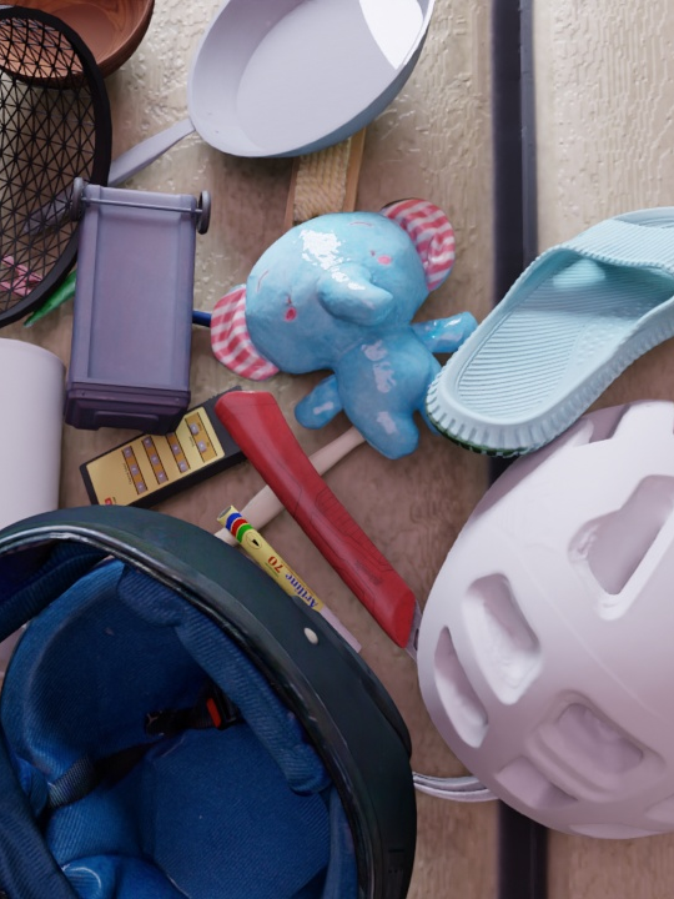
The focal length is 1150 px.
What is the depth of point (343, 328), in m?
0.708
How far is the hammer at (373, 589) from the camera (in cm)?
75.0
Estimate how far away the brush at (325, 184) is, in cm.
84.3
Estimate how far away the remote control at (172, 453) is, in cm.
82.1
